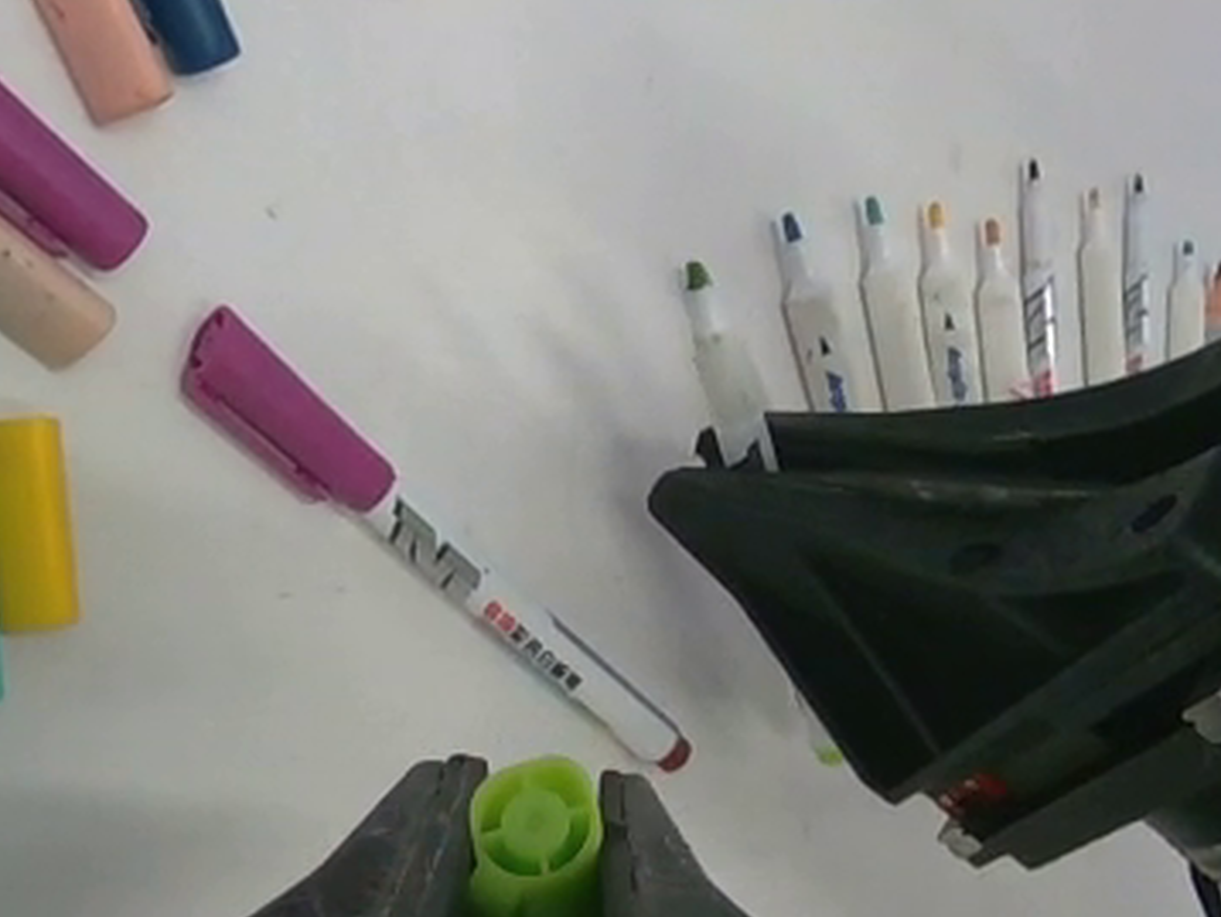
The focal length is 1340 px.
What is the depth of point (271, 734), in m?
0.229
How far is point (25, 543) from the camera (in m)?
0.191
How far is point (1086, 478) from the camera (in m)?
0.231
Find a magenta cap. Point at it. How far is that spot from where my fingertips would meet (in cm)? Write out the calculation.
Where the fingertips would meet: pixel (543, 789), depth ≈ 15.0 cm
Magenta cap: pixel (240, 383), depth ≈ 21.4 cm
Forward = object depth − fingertip depth = 21.4 − 15.0 = 6.4 cm
Right of the fingertips ≈ -5.1 cm
Down from the fingertips ≈ -5.8 cm
Distance = √(forward² + right² + down²) = √(6.4² + (-5.1)² + (-5.8)²) = 10.0 cm
